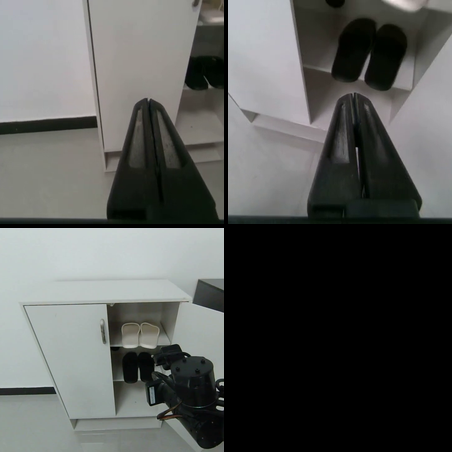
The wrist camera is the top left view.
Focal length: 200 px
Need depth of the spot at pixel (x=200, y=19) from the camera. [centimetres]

Around 50.2 cm.

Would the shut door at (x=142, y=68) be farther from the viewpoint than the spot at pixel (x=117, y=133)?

No.

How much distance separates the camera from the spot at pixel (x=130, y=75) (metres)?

Around 0.508 m.

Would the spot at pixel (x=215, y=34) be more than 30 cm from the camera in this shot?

Yes.

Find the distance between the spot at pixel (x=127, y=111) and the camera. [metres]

Around 0.583 m.

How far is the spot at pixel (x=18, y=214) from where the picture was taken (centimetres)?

Around 70.4 cm.

